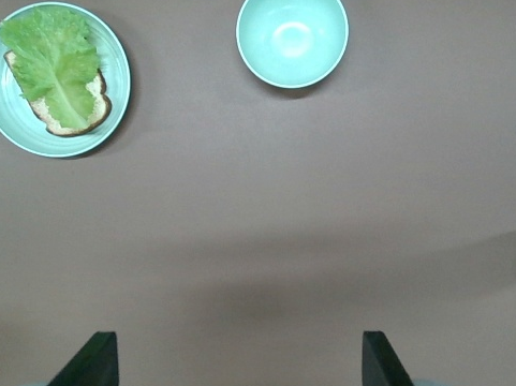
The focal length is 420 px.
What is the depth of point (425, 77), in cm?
54.8
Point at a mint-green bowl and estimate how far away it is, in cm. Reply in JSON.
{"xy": [291, 29], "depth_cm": 53.6}
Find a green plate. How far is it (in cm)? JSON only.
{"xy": [10, 112], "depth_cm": 54.9}
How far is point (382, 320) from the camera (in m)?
0.576
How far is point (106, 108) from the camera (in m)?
0.543
